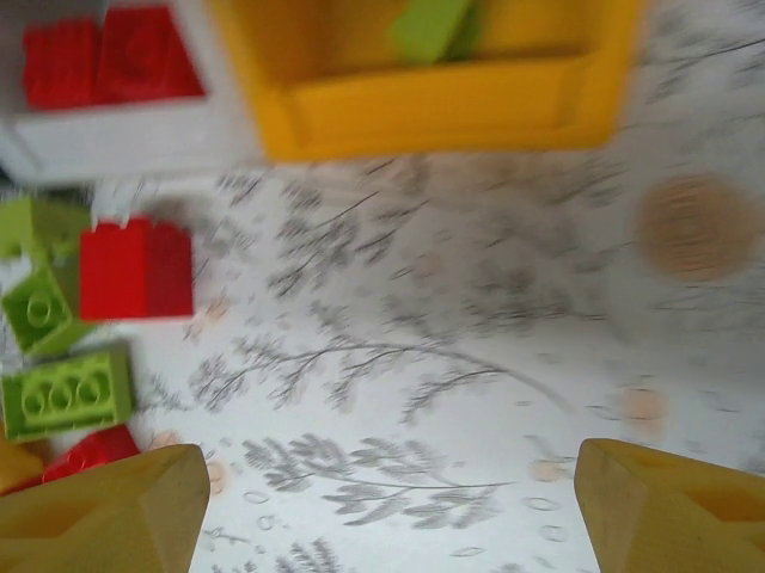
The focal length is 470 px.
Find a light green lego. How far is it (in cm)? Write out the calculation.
Position in the image: (84, 390)
Opposite edges: (61, 362), (73, 429)
Apparent size = √((73 − 61)² + (429 − 362)²) = 68 px
Physical size ≈ 3.2 cm
Distance from the camera = focal length × physical size / apparent size = 470 × 3.2 / 68 = 22.1 cm
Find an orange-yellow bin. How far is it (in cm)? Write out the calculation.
Position in the image: (330, 92)
Opposite edges: (239, 79), (625, 79)
Apparent size = 625 − 239 = 386 px
Physical size ≈ 11.7 cm
Distance from the camera = focal length × physical size / apparent size = 470 × 11.7 / 386 = 14.2 cm
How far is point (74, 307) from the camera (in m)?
0.205
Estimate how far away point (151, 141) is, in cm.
17.9
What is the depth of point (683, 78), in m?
0.169
